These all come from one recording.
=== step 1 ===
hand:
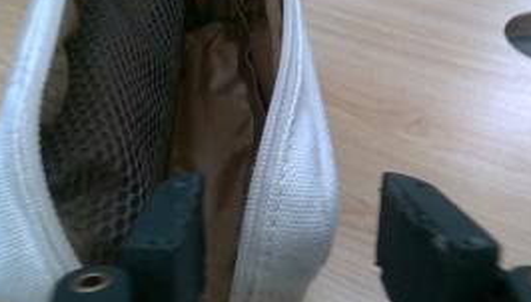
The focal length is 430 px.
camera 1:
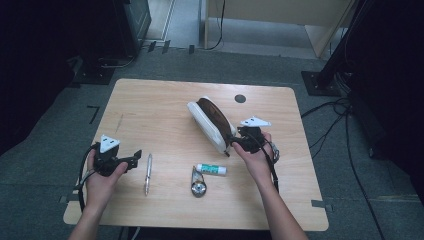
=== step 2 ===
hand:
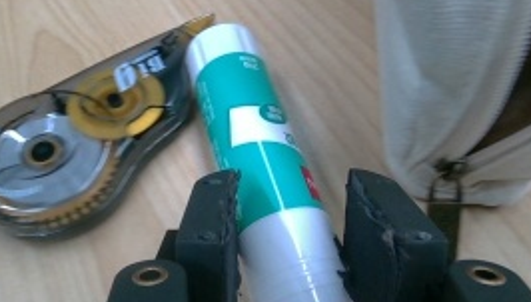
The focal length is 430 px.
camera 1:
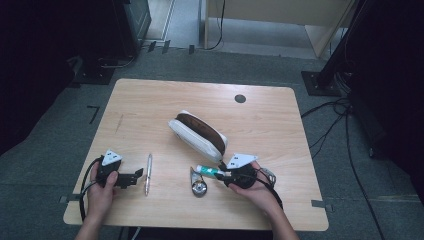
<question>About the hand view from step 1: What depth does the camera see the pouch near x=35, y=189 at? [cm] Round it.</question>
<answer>Around 8 centimetres.</answer>
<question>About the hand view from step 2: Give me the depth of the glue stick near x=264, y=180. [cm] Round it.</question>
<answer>The glue stick near x=264, y=180 sits about 10 centimetres away.</answer>
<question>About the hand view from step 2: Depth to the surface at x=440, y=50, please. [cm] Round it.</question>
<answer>About 9 centimetres.</answer>
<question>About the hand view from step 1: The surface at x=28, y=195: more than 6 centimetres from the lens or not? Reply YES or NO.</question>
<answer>YES</answer>
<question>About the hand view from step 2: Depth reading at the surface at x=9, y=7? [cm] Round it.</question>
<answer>Estimated at 19 centimetres.</answer>
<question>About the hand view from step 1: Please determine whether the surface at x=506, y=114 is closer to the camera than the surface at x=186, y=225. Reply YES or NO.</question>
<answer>NO</answer>
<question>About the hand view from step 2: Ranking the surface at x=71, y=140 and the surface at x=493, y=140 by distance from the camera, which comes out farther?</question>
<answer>That would be the surface at x=71, y=140.</answer>
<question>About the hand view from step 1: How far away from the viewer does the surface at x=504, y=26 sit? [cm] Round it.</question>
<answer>The depth is 27 centimetres.</answer>
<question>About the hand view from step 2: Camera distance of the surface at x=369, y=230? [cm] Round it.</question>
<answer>Around 8 centimetres.</answer>
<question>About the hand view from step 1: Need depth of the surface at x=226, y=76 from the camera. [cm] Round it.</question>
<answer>Roughly 24 centimetres.</answer>
